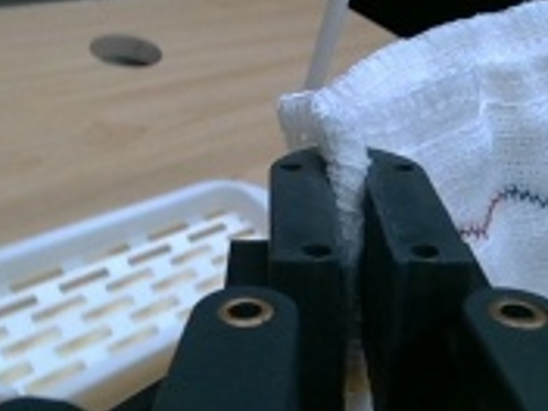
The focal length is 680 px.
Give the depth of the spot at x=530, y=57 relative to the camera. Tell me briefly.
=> Close to 14.6 cm.
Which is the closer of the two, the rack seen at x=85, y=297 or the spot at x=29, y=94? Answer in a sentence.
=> It looks like the rack seen at x=85, y=297 is nearer.
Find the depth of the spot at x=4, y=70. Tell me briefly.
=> 40.7 cm.
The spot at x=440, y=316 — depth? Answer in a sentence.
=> The spot at x=440, y=316 sits about 7.7 cm away.
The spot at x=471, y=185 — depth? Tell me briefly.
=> 13.6 cm.
